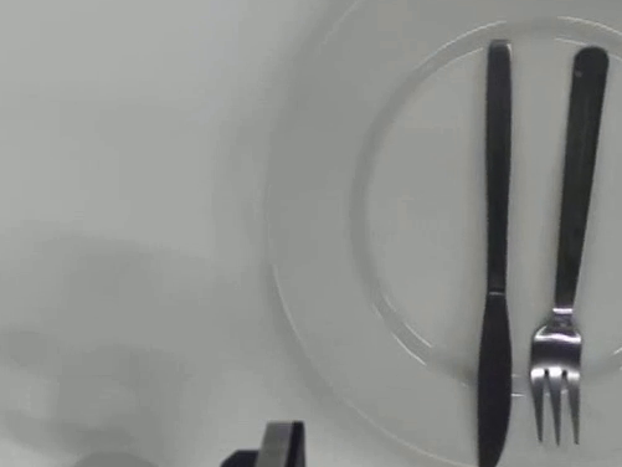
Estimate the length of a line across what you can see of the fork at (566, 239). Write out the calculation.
Physical size ≈ 18.3 cm
Endpoints: (552, 429), (581, 49)
Apparent size = √((581 − 552)² + (429 − 49)²) = 381 px
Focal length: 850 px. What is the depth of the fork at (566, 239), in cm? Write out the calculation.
Distance from the camera = focal length × physical size / apparent size = 850 × 18.3 / 381 = 40.8 cm
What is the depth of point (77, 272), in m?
0.425
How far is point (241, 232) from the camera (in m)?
0.421
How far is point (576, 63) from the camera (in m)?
0.395
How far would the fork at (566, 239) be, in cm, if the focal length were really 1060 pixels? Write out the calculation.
Distance from the camera = focal length × physical size / apparent size = 1060 × 18.3 / 381 = 50.9 cm
